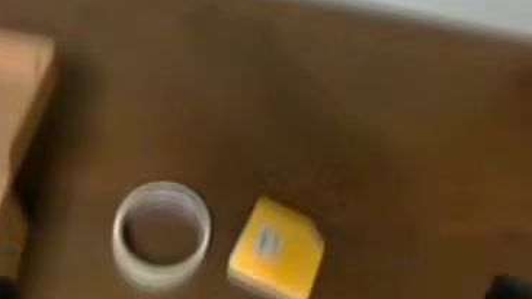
I'm about to grab the yellow notepad. How wide is it? In cm, please. Roughly is fine. Spell it out.
eight centimetres
Depth to the yellow notepad, please. In cm, please. Roughly is fine. Spell it out.
forty-six centimetres
